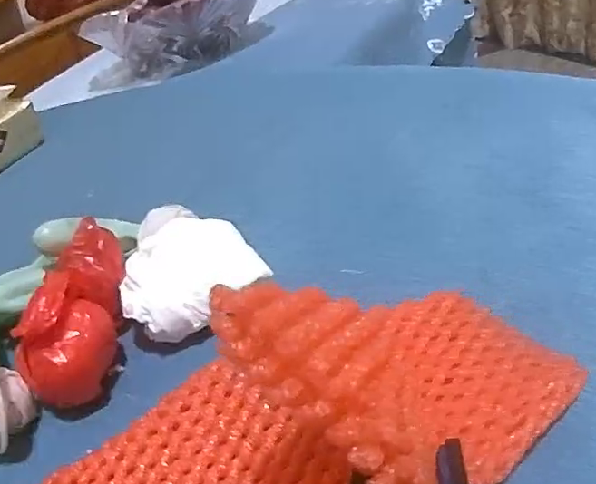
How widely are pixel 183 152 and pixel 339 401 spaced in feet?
1.16

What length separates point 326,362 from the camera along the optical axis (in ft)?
0.33

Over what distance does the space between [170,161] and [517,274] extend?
0.28 meters

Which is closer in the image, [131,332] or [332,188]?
[131,332]

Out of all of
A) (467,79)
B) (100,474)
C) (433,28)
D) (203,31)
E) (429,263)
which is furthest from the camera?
(433,28)

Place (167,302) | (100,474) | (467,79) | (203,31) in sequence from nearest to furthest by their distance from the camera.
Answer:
1. (100,474)
2. (167,302)
3. (467,79)
4. (203,31)

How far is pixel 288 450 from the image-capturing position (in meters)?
0.16

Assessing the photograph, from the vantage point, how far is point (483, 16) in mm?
2187

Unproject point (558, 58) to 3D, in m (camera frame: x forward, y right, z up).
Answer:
(1.948, 0.984, 0.757)

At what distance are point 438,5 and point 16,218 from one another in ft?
2.53

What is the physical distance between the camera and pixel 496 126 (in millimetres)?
343

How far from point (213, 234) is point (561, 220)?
17.0 cm

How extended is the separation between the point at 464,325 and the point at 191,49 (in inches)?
22.15

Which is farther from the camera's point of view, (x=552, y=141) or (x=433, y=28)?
(x=433, y=28)

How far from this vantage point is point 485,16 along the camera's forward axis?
7.151 ft

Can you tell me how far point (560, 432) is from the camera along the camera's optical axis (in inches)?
6.44

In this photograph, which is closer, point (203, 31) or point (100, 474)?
point (100, 474)

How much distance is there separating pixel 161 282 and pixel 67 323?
4.4cm

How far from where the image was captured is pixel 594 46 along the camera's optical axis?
6.095ft

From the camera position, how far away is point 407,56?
2.561 feet

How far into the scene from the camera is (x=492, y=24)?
7.120 ft

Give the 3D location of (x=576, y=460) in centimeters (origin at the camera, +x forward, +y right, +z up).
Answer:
(15.3, 8.8, -7.0)

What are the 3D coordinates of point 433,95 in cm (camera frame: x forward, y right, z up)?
(39.0, 9.5, 10.9)
